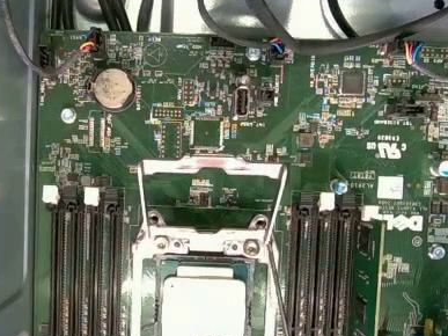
Q1. Taking depth into account, what's the distance between the round silver coin battery at x=113, y=86 and the cpu cover at x=213, y=161? Measure in centimeters. Tell me briefly.
A1. About 6.3 centimetres apart.

Q2. Find the distance between the green circuit board at x=201, y=83 and the small flat square cpu at x=209, y=317. Measure in centimeters. Answer in a sentence.
A2. I'd say 12.0 centimetres.

Q3. How far into the scene is the cpu cover at x=213, y=161, counting from the camera? Measure in centimeters. Tell me briefly.
A3. 23.7 centimetres or so.

Q4. Given 60 centimetres, is pixel x=31, y=316 nearer the camera than that?
A4. yes

Q5. I'm checking: the green circuit board at x=201, y=83 further than 10 centimetres from the camera?
A5. yes

Q6. Is pixel x=2, y=202 more in the foreground than the small flat square cpu at x=209, y=317?
A6. yes

Q7. How far from the camera would you say the round silver coin battery at x=113, y=86 is? Measure in centimeters. Tell me briefly.
A7. Approximately 22.9 centimetres.

